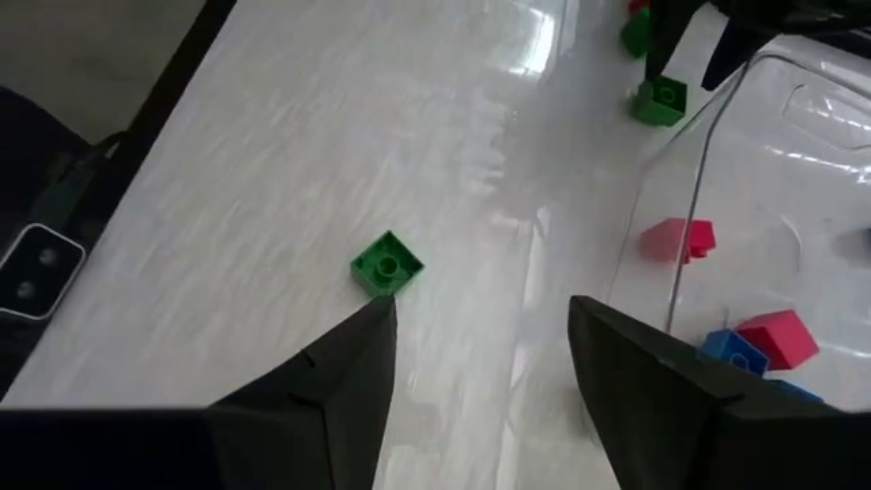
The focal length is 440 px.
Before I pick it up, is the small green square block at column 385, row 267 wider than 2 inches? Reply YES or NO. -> NO
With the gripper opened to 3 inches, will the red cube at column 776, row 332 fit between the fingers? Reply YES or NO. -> YES
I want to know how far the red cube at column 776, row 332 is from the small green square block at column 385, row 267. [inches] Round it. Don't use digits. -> ten inches
